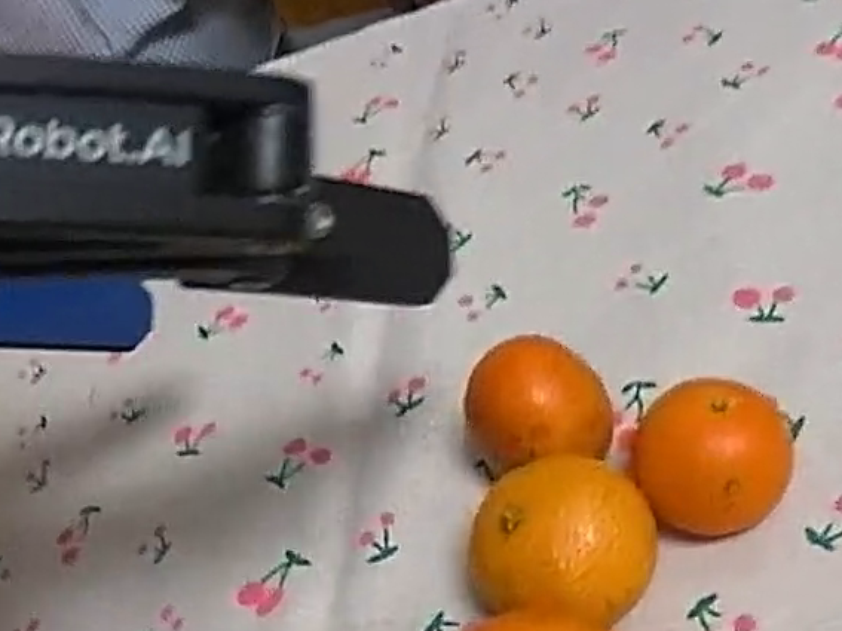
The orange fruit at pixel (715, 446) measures 3.0 centimetres across.
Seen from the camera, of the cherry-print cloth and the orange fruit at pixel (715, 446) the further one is the cherry-print cloth.
